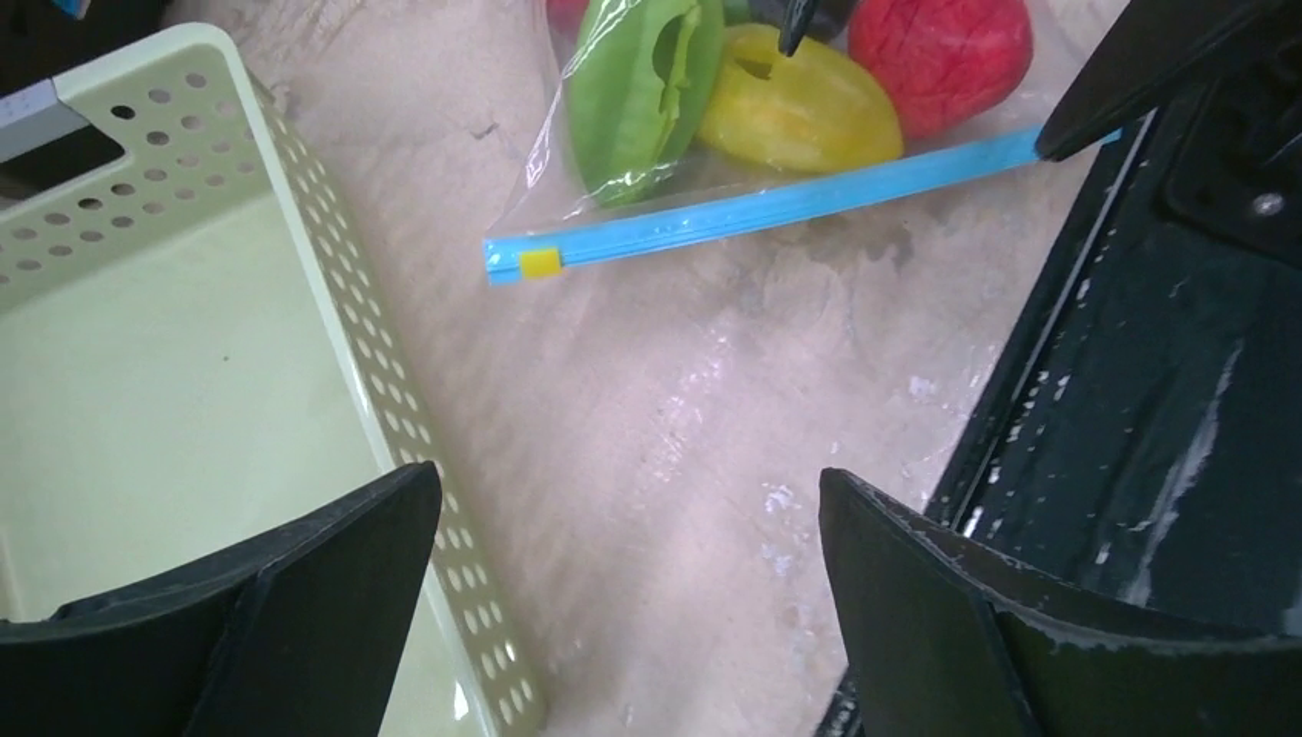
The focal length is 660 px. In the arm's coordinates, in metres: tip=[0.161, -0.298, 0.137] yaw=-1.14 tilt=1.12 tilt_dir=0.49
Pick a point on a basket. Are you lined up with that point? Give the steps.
Basket: at (204, 369)
Where the gripper would land, going straight down: (671, 516)
Gap right in the picture ≈ -0.211 m
Gap up in the picture ≈ 0.063 m
Picture right, in the arm's axes = (cos(yaw), sin(yaw)) = (cos(-1.14), sin(-1.14)) = (0.418, -0.909)
Picture up, in the arm's axes = (-sin(yaw), cos(yaw)) = (0.909, 0.418)
Move = gap right × picture right + gap up × picture up = -0.211 × (0.418, -0.909) + 0.063 × (0.909, 0.418) = (-0.031, 0.218) m
Target = tip + move = (0.161, -0.298) + (-0.031, 0.218) = (0.130, -0.080) m
Distance to move = √((-0.031)² + 0.218²) = 0.220 m
Lined up (within 0.02 m)? 0.220 ≥ 0.02, so no
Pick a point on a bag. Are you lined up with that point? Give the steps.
Bag: at (716, 138)
Where the gripper would land, going straight down: (671, 516)
Gap right in the picture ≈ 0.021 m
Gap up in the picture ≈ 0.148 m
Picture right, in the arm's axes = (cos(yaw), sin(yaw)) = (cos(-1.14), sin(-1.14)) = (0.418, -0.909)
Picture up, in the arm's axes = (-sin(yaw), cos(yaw)) = (0.909, 0.418)
Move = gap right × picture right + gap up × picture up = 0.021 × (0.418, -0.909) + 0.148 × (0.909, 0.418) = (0.143, 0.043) m
Target = tip + move = (0.161, -0.298) + (0.143, 0.043) = (0.304, -0.255) m
Distance to move = √(0.143² + 0.043²) = 0.149 m
Lined up (within 0.02 m)? 0.149 ≥ 0.02, so no
